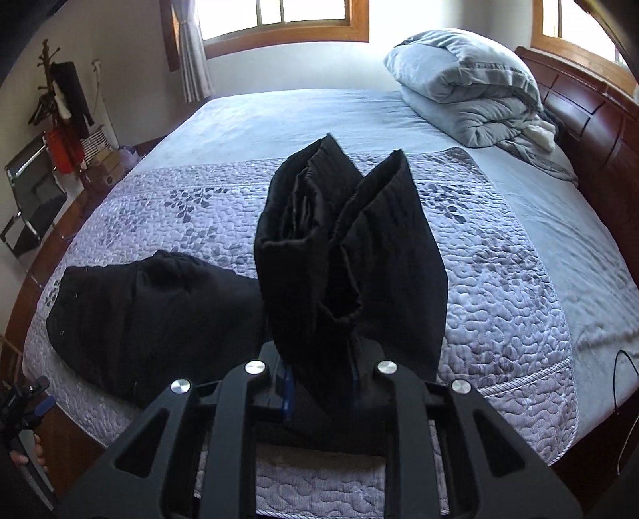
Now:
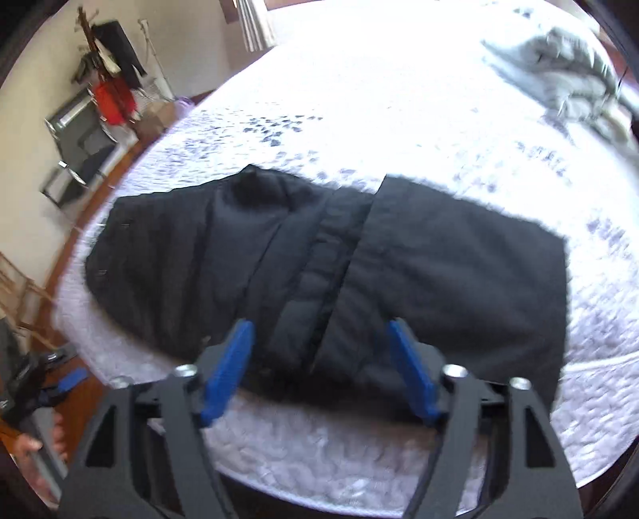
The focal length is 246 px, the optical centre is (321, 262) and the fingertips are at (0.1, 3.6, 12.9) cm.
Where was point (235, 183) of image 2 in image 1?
[149, 266]
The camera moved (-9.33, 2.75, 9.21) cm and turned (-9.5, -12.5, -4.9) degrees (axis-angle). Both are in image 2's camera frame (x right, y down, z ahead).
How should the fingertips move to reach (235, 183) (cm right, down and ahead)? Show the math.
Same point in image 1: (149, 266)
Lens distortion: too large to triangulate
Estimated depth ≈ 28.7 cm
Right of the camera ≈ -10.9 cm
Down from the camera ≈ -10.1 cm
From the fingertips = (right, down, depth) − fingertips = (-10.9, -10.1, 28.7) − (0.1, 3.6, 12.9) = (-11.0, -13.7, 15.8) cm
Would closing now pinch that exact spot? no
